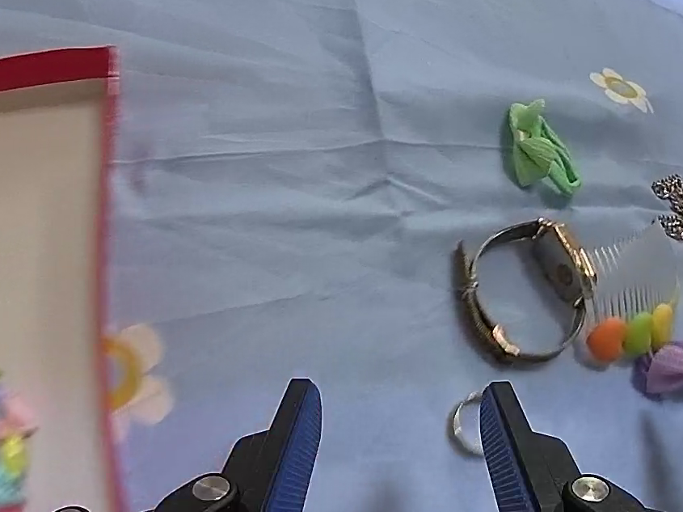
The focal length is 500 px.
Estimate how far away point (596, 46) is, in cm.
32.6
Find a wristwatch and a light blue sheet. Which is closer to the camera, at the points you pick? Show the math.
Wristwatch: pixel (559, 256), depth ~ 20.9 cm
Light blue sheet: pixel (330, 47), depth ~ 23.7 cm
Depths: 20.9 < 23.7
Answer: wristwatch
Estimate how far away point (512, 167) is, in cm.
24.1
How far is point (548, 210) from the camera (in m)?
0.24
